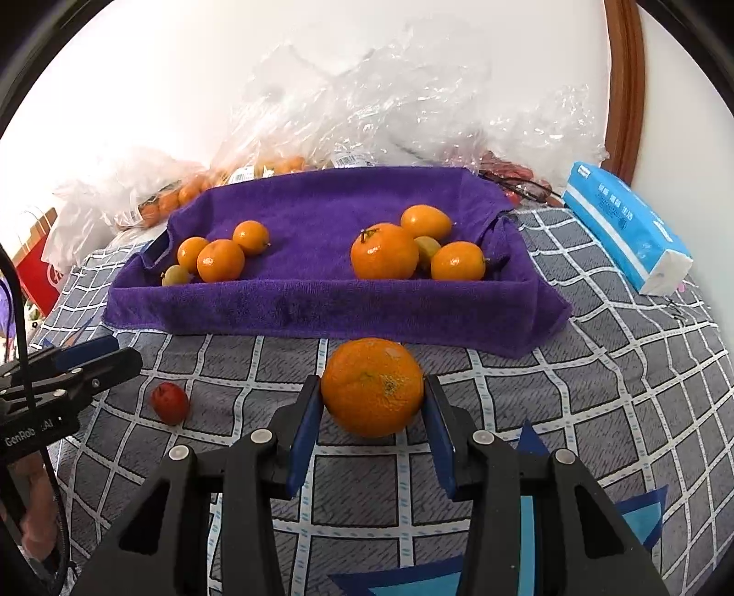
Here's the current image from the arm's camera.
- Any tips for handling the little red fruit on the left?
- Grip it gently with light force, since it could bruise or roll away on the cloth.
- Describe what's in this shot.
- A gripper holds an orange over a grey checked cloth, with a purple towel-lined area of citrus fruit behind it and plastic bags and a blue box around the back.
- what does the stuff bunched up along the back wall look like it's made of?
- It looks like thin clear plastic.
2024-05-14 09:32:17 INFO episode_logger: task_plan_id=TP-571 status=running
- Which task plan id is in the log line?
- TP-571
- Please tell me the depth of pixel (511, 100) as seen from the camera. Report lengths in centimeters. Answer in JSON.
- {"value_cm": 31.6}
